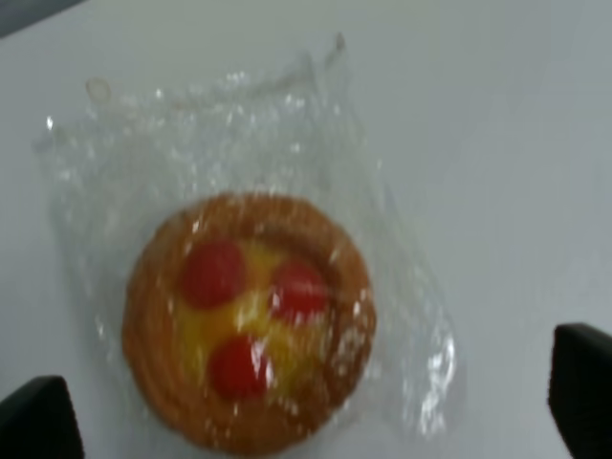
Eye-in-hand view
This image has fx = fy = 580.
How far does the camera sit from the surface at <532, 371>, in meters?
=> 0.179 meters or so.
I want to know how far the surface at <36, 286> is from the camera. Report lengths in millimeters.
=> 176 millimeters or so.
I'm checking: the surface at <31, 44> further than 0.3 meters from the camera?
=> No.
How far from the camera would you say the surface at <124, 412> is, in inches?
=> Approximately 6.7 inches.
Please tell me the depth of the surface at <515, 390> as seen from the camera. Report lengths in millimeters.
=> 177 millimeters from the camera.
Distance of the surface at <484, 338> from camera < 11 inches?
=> Yes.
